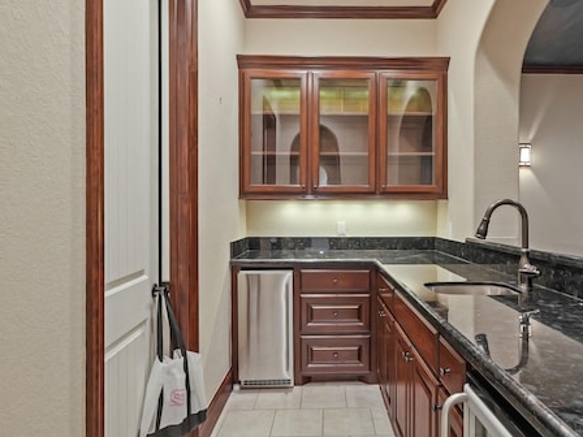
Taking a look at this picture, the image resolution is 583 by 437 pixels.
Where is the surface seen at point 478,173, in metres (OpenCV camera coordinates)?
(1.21, -0.29, 2.73)

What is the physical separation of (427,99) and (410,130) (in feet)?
0.91

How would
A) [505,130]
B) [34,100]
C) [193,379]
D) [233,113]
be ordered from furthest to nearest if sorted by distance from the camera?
[233,113] > [505,130] > [193,379] > [34,100]

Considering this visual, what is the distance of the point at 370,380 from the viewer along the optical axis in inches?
126

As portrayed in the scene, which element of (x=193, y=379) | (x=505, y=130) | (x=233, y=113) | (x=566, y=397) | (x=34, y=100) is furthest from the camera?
(x=233, y=113)

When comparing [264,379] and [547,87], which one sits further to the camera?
[547,87]

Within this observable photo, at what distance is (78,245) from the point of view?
3.88ft

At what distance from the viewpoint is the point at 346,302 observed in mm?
3160

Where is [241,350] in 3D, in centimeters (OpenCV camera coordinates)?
(-34, 92, 315)

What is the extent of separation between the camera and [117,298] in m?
1.67

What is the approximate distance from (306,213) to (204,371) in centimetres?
170

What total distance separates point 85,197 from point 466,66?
2.57 m

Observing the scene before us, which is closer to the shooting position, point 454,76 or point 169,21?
point 169,21

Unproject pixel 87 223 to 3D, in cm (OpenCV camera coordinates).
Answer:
(-53, 1, 122)

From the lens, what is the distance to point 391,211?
3.74m

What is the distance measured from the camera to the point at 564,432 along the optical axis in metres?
0.67

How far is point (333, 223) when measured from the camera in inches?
149

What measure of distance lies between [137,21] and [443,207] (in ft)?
8.55

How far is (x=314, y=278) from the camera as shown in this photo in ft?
10.4

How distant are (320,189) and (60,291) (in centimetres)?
250

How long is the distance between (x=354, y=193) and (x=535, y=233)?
8.82ft

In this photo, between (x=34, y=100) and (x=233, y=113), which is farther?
(x=233, y=113)

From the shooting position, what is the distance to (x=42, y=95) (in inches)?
40.1
